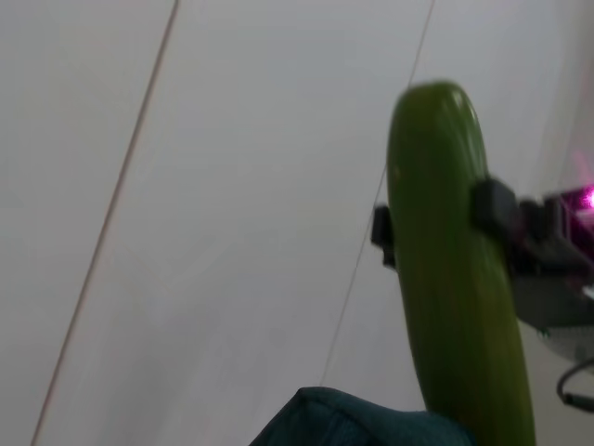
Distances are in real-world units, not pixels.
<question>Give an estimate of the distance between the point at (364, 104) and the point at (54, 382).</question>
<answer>The direct distance between the point at (364, 104) and the point at (54, 382) works out to 41.7 cm.</answer>
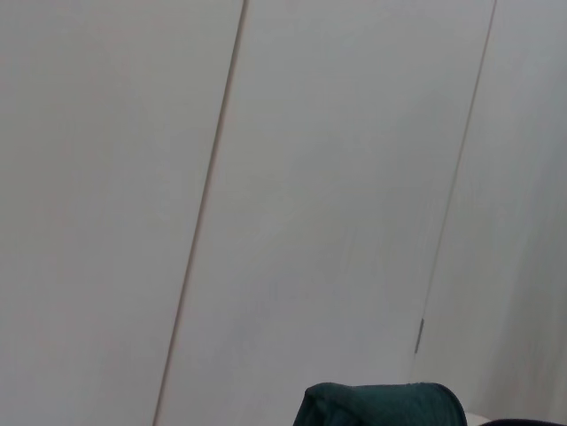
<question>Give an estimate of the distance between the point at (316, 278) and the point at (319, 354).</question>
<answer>The direct distance between the point at (316, 278) and the point at (319, 354) works out to 8.0 cm.</answer>
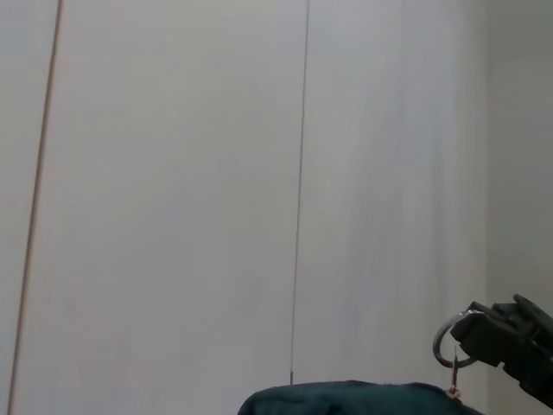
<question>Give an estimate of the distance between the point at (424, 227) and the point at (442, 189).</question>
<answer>The direct distance between the point at (424, 227) and the point at (442, 189) works out to 16.4 cm.</answer>
